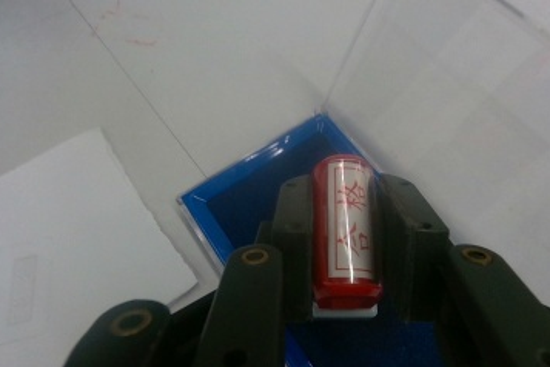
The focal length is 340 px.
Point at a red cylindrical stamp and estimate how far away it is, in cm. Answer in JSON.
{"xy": [345, 284], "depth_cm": 8.6}
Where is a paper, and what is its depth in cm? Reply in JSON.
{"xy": [83, 255], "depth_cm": 15.4}
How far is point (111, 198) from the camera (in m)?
0.166
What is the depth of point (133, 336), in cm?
5.5
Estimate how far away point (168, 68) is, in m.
0.204
